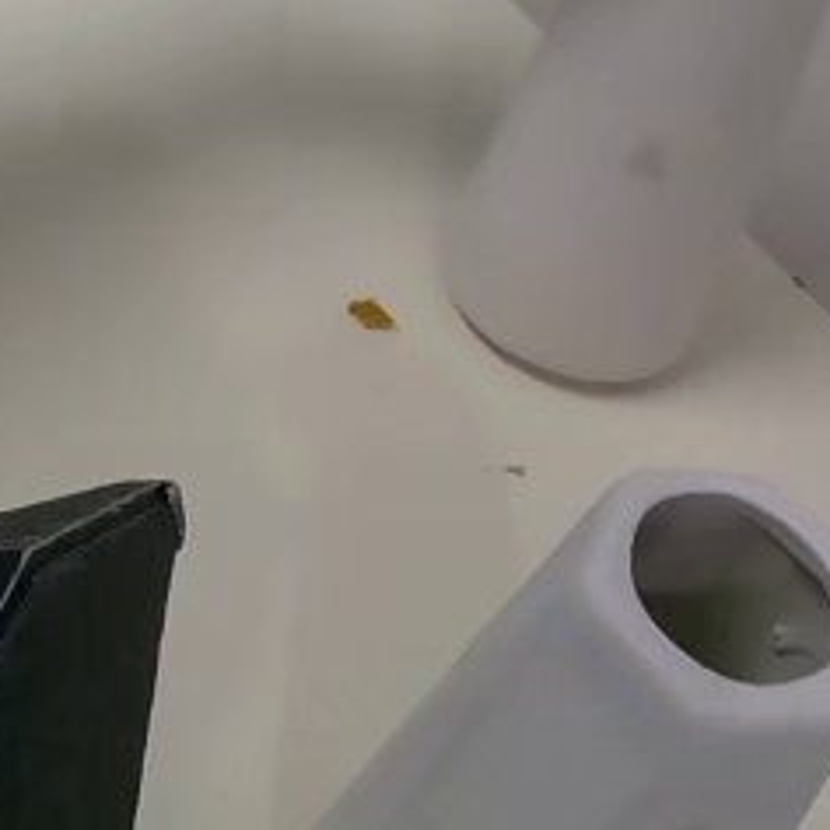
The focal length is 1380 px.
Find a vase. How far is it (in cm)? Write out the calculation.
Position in the image: (597, 222)
Edges: (529, 69), (763, 173)
Size in pixels = √((763 - 529)² + (173 - 69)²) = 256 px
True size ≈ 6.8 cm
Depth = focal length × true size / size in pixels = 1380 × 6.8 / 256 = 36.7 cm
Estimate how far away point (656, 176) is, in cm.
35.9
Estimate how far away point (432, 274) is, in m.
0.421
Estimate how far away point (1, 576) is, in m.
0.075
